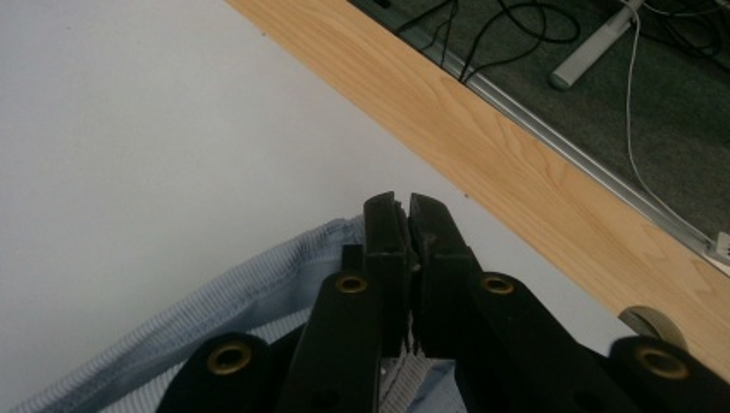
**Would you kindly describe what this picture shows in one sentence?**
A black gripper is positioned over pale blue striped fabric on a white surface with a wood-look edge, with cables visible on the dark floor beyond.

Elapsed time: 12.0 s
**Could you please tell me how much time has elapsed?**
The elapsed time is 12.0 s.

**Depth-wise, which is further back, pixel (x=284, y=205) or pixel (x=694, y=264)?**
pixel (x=694, y=264)

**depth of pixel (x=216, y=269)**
21.2 centimetres

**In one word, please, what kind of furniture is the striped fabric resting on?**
Table

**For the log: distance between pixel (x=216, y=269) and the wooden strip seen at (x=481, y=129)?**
22.2 centimetres

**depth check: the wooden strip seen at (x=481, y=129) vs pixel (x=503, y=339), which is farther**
the wooden strip seen at (x=481, y=129)

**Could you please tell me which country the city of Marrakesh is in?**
Marrakesh is in Morocco.

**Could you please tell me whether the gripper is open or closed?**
The gripper looks closed, or very nearly so.

